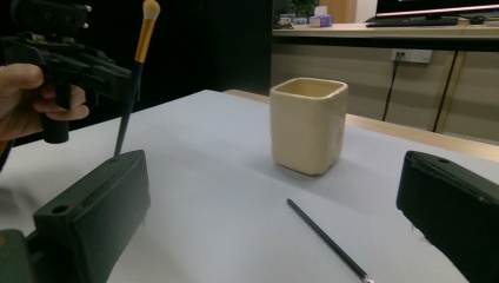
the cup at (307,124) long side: 136 mm.
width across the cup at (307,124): 95 mm.
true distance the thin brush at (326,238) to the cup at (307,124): 127 mm.
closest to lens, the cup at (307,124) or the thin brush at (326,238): The thin brush.
